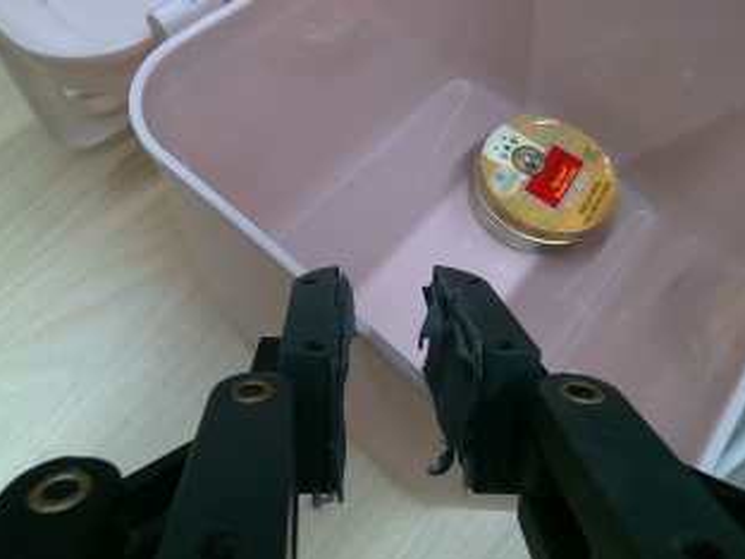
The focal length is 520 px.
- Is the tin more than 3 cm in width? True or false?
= True
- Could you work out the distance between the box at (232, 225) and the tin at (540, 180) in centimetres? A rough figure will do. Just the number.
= 20
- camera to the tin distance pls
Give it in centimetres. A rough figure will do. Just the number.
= 26
